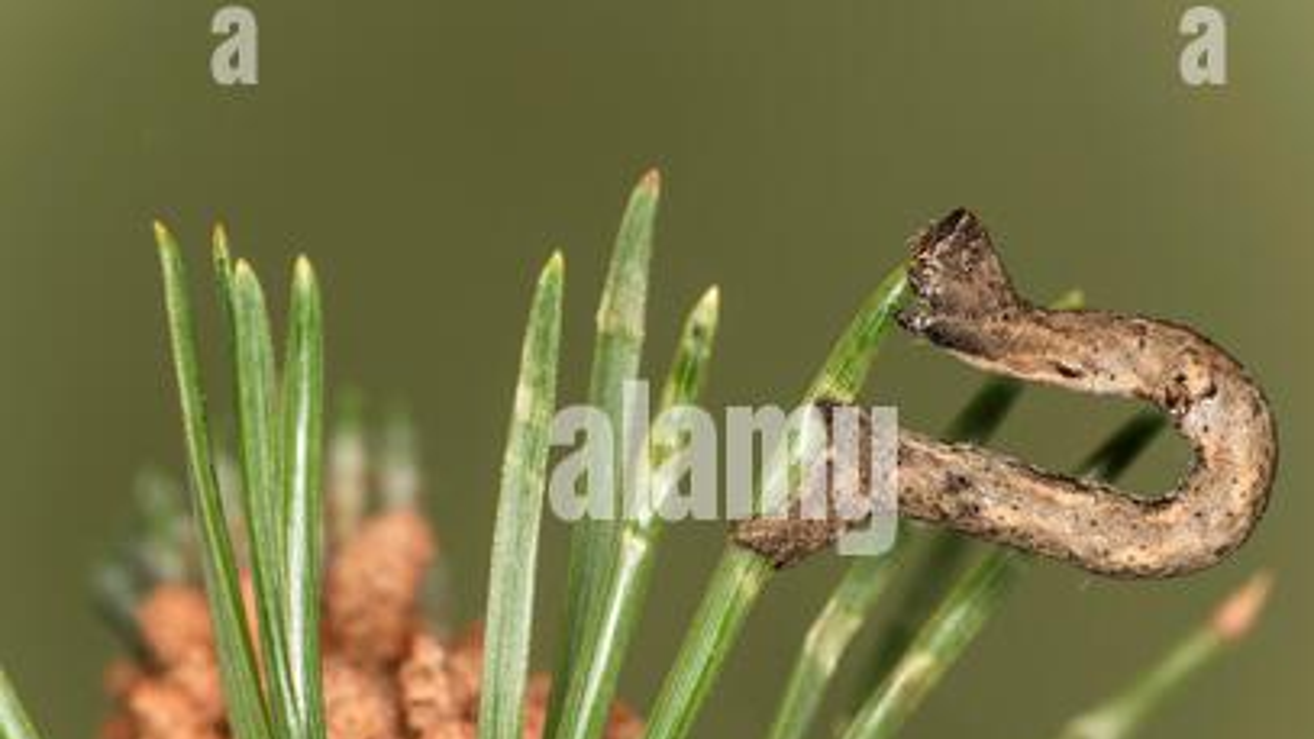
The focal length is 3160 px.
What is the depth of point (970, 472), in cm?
13.5
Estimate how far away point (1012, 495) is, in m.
0.135
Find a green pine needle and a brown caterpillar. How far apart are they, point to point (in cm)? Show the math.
Green pine needle: pixel (279, 569), depth ~ 13.2 cm
Brown caterpillar: pixel (1083, 366), depth ~ 13.5 cm
Difference in the image plane ~ 3.5 cm
Depth difference = 13.5 - 13.2 = 0.3 cm
Total distance = sqrt(difference in the image plane**2 + depth difference**2) = sqrt(3.5**2 + 0.3**2) = 3.5 cm
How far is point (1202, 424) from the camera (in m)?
0.134
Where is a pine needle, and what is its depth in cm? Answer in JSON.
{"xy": [514, 611], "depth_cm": 13.1}
